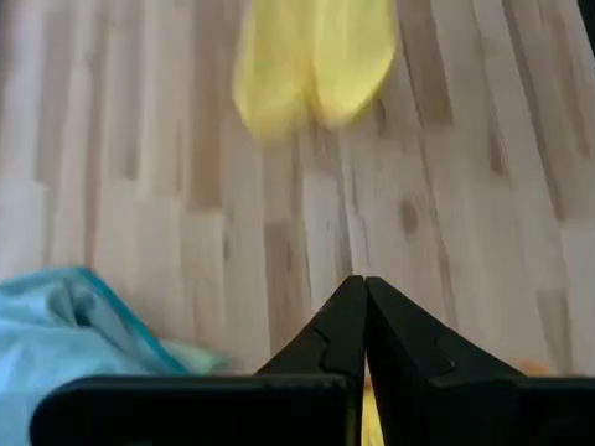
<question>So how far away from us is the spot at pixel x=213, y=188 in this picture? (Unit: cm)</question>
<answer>44.5</answer>
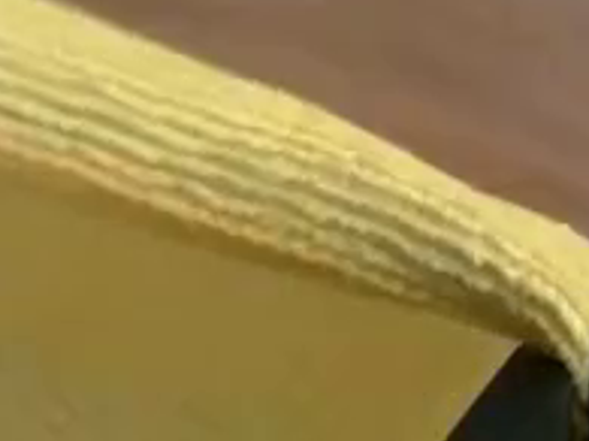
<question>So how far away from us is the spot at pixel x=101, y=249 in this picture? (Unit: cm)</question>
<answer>15.6</answer>
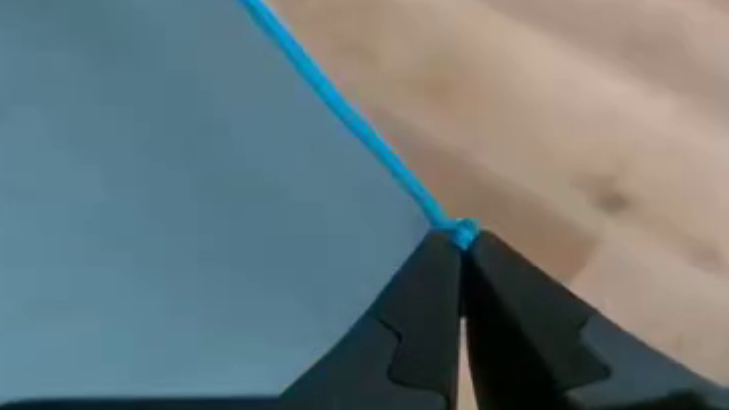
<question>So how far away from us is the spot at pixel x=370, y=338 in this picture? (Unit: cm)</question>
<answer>7.0</answer>
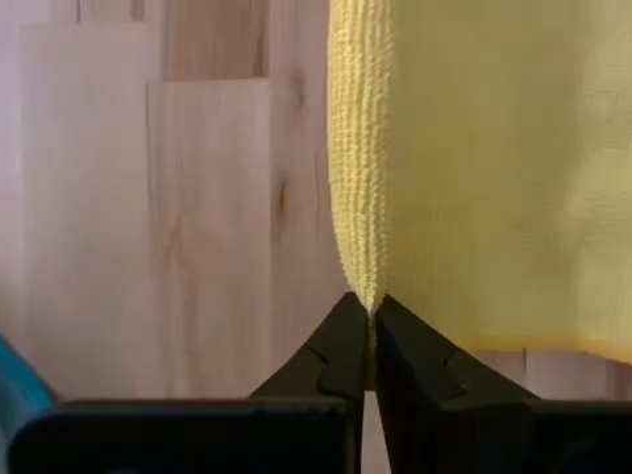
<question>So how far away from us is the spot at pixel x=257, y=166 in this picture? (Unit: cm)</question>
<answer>14.7</answer>
